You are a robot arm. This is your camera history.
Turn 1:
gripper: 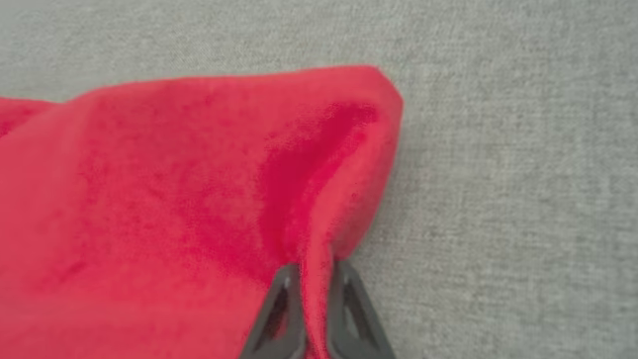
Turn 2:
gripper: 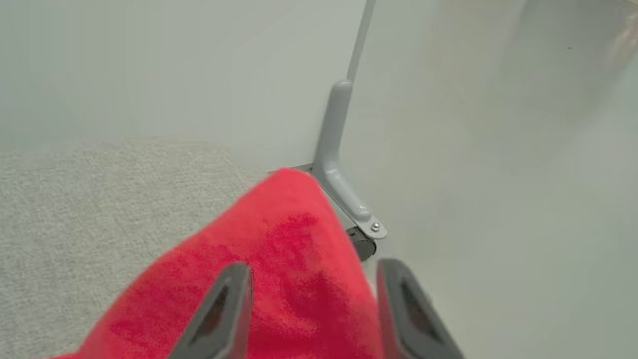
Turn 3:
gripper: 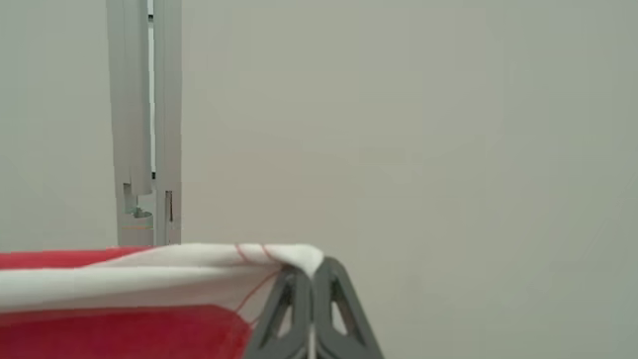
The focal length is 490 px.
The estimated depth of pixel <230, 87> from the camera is 0.51 m.
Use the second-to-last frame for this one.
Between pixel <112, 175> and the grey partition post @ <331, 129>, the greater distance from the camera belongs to the grey partition post @ <331, 129>.
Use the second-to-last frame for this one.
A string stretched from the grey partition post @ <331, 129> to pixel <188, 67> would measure 0.29 m.
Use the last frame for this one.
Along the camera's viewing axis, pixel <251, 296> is 0.12 m out.
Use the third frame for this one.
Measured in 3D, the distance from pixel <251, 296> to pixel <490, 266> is 0.44 m.
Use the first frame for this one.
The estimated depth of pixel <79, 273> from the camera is 0.12 m.
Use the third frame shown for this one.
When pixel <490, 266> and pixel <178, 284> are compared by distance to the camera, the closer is pixel <178, 284>.
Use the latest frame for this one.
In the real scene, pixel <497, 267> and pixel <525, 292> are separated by 0.04 m, point to point.
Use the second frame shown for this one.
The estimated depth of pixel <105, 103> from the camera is 0.60 m.
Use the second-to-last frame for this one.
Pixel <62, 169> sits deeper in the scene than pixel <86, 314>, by 0.09 m.
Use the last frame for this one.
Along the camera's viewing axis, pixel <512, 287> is 0.51 m out.
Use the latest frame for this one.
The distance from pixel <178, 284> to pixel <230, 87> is 0.42 m.
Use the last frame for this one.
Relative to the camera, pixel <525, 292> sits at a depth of 0.51 m.
